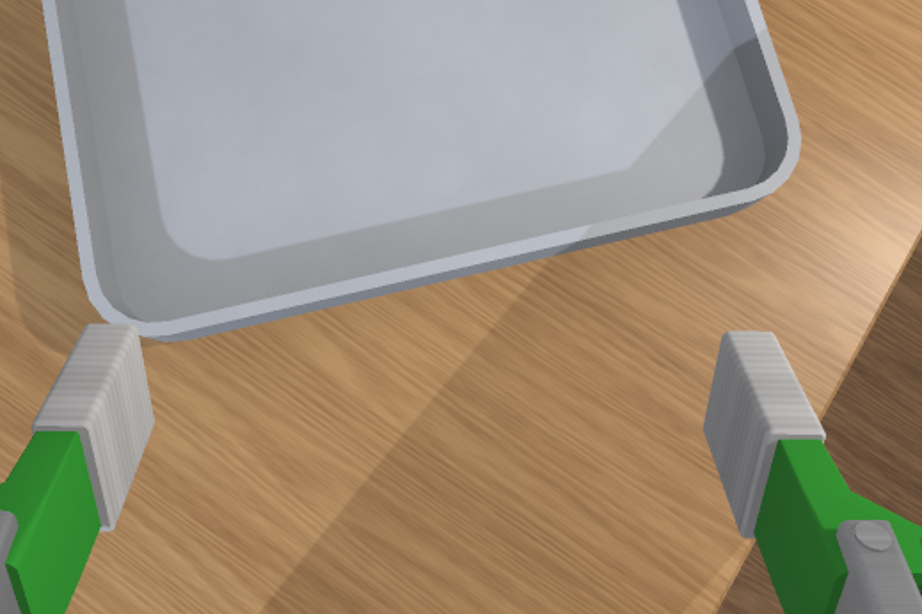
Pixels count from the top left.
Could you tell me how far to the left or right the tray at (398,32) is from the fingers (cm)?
1.3 centimetres left

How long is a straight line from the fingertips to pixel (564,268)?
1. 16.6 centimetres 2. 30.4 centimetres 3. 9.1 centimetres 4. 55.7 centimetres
1. 16.6 centimetres

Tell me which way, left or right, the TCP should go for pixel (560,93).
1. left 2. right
2. right

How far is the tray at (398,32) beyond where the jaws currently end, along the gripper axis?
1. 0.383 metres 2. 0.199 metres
2. 0.199 metres

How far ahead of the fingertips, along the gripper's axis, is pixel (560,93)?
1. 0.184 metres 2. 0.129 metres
1. 0.184 metres

